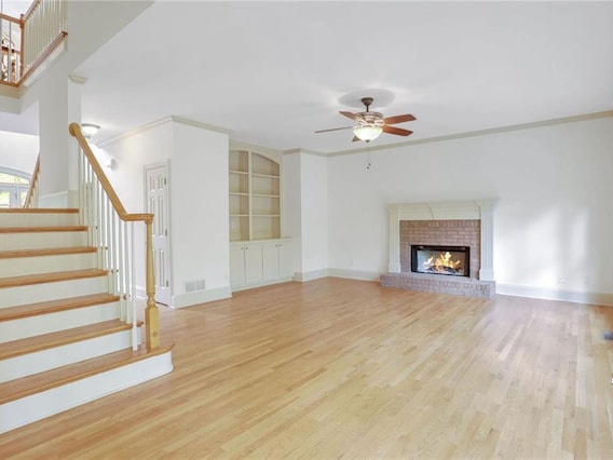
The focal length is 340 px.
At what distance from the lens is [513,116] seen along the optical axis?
16.2ft

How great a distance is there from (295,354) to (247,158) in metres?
4.59

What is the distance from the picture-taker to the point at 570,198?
506cm

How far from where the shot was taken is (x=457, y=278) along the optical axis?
19.6ft

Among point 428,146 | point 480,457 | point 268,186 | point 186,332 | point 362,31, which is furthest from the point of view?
point 268,186

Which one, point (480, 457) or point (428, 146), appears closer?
point (480, 457)

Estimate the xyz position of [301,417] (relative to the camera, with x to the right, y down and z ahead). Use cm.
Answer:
(-3, 120, 221)

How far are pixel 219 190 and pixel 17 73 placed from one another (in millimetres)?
3330

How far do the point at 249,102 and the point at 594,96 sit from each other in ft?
13.9

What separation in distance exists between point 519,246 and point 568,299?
0.99m

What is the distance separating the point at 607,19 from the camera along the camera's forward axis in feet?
8.48

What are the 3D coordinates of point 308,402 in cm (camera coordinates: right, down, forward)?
(1, 120, 240)

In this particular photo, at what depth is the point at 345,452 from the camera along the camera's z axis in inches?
73.4

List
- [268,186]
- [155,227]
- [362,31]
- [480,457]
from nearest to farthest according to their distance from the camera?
[480,457]
[362,31]
[155,227]
[268,186]

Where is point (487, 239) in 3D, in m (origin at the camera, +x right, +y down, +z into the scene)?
(3.00, 0.15, 5.70)

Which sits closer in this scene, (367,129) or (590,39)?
(590,39)

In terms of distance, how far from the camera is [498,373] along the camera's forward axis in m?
2.80

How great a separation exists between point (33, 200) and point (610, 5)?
6747mm

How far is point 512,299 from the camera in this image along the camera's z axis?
5.29 metres

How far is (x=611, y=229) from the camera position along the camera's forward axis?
15.7ft

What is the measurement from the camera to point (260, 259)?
6645mm

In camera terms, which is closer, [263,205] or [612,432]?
[612,432]

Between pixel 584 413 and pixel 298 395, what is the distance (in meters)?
1.88
